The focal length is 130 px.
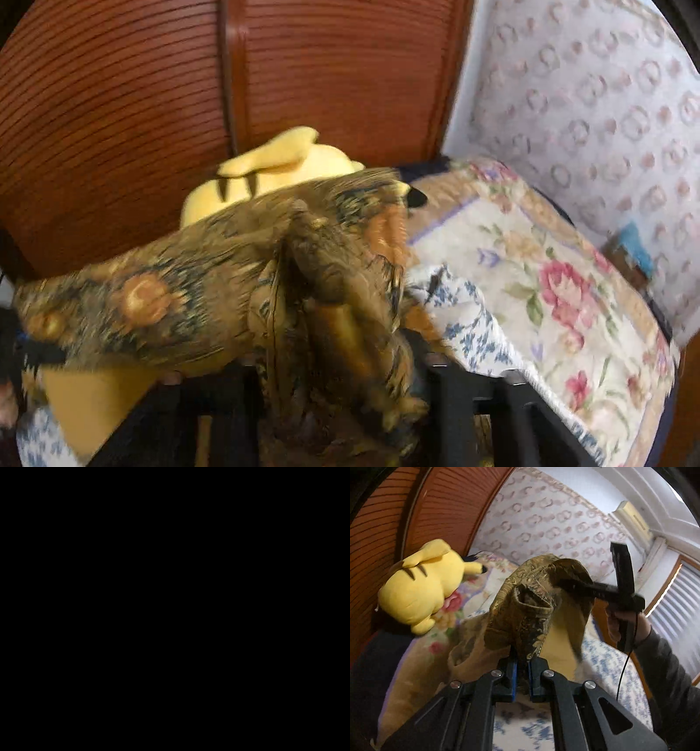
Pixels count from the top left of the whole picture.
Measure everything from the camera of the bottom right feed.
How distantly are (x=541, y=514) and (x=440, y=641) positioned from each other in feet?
6.248

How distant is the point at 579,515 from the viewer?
1440mm

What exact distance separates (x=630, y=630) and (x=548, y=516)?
1.889m

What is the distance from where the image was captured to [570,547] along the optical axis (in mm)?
1755

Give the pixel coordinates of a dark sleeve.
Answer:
(665, 663)

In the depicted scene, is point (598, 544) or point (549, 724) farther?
point (598, 544)

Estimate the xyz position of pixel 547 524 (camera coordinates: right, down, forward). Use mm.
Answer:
(329, -1237, 1574)

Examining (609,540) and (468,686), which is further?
(609,540)

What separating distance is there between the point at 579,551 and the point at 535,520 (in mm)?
798

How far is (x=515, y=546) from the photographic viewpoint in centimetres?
177.7

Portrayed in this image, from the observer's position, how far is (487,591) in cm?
65.8

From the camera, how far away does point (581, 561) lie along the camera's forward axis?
1.860 metres

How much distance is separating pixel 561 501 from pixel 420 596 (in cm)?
201.0

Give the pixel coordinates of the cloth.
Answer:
(525, 607)

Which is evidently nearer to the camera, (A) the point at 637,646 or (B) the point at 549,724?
(B) the point at 549,724

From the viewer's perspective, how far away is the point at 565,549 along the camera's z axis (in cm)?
178.0

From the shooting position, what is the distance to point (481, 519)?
813 mm

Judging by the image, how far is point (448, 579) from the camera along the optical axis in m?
0.417

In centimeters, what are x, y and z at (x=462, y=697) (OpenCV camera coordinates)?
(-3.4, 4.7, 5.8)
